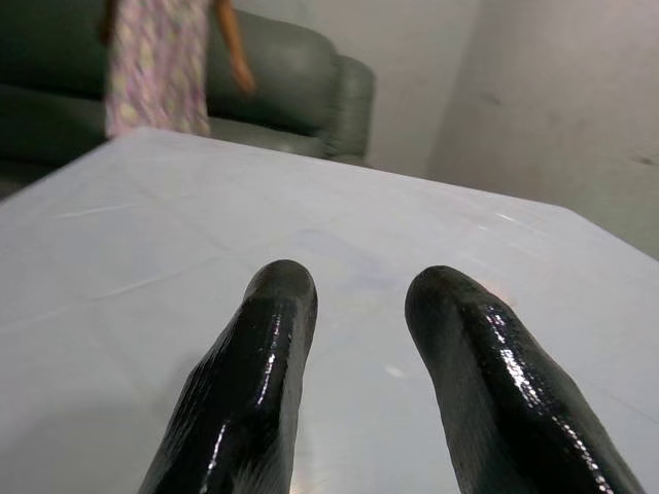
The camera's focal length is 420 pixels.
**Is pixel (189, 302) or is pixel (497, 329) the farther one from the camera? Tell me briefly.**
Pixel (189, 302) is more distant.

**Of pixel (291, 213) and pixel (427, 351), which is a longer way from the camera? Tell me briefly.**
Pixel (291, 213) is more distant.

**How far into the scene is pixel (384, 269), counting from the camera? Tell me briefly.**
Its depth is about 0.368 metres.

